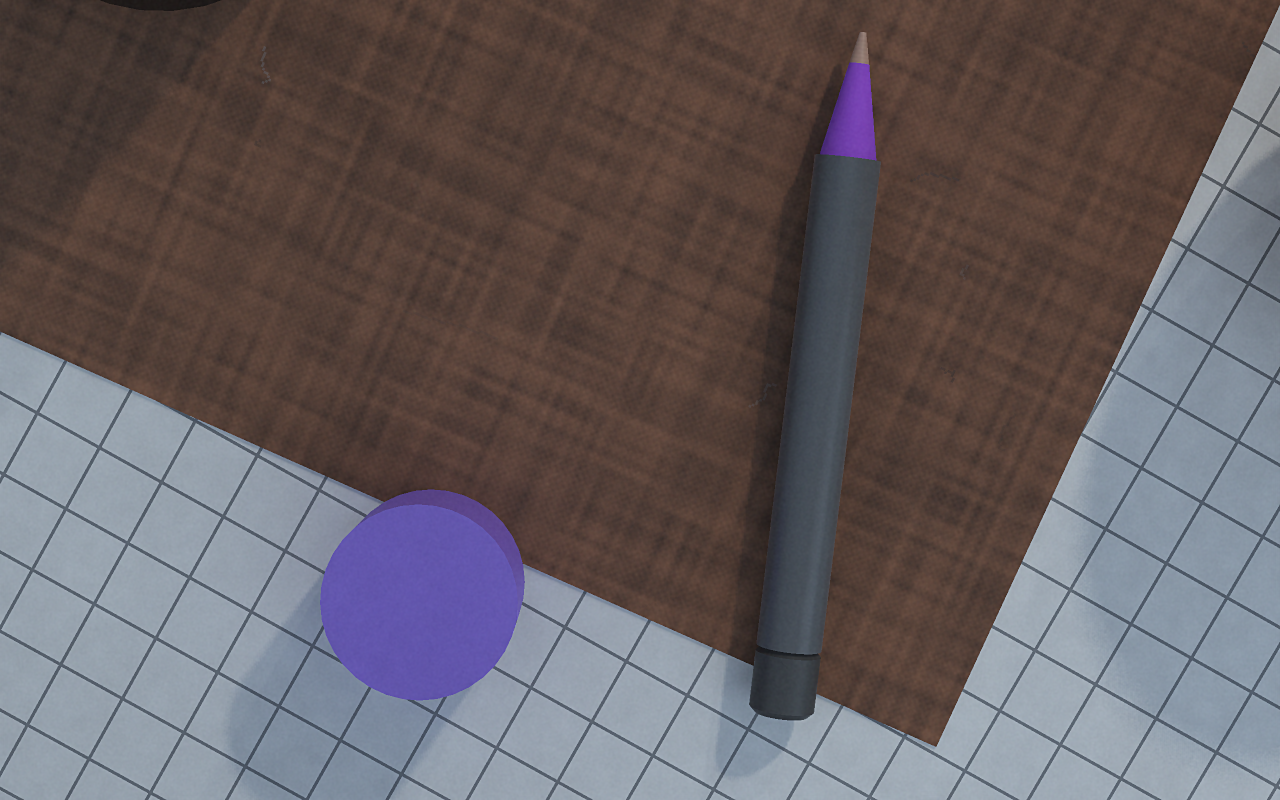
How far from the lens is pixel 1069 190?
36.2 cm

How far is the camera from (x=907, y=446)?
0.365m

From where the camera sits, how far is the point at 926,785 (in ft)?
1.212

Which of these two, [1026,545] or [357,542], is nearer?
[357,542]

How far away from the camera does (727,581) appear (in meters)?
0.367

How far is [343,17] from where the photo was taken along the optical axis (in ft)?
1.182

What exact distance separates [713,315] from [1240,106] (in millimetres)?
93

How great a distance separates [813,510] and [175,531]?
0.346ft

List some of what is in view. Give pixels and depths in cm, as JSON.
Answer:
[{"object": "pen", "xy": [818, 404], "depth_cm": 35.4}]

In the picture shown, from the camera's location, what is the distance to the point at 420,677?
346 mm

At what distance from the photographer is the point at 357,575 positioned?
345mm

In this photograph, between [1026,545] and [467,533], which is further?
[1026,545]

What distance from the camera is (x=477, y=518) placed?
0.349m

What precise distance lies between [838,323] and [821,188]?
0.022 m

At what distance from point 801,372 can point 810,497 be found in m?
0.020

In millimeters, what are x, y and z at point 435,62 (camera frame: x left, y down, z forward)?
(33, -55, 361)

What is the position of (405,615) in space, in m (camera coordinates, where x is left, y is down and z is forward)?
(0.037, 0.034, 0.345)
